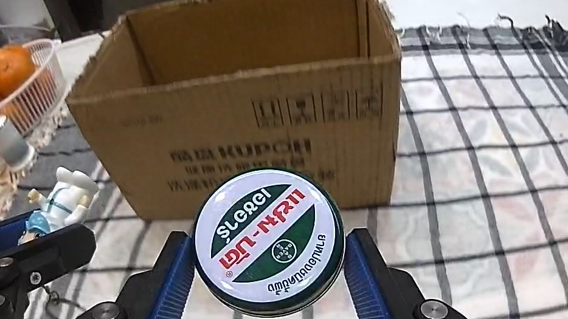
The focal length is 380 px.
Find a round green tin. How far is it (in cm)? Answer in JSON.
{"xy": [269, 241], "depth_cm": 10.8}
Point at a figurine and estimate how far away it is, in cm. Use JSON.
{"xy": [60, 203], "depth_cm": 14.4}
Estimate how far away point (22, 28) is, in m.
1.457
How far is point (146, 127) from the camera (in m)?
0.252
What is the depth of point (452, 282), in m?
0.244
